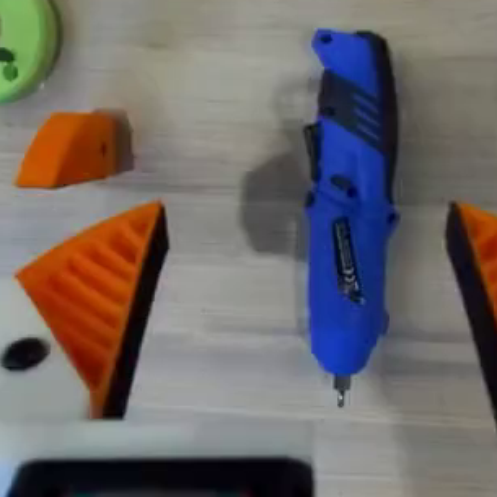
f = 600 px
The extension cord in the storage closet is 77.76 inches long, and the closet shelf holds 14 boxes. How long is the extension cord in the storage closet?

The extension cord is 77.76 inches long.

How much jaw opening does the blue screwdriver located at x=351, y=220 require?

Approx. 0.053 meters

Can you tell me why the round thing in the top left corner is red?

It isn't red; it's green.

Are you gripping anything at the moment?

No, my gripper is open and isn't holding anything.

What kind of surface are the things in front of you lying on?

They are on a pale, light-coloured surface with a wood-grain look.

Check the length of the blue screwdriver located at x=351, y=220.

Approx. 0.200 meters

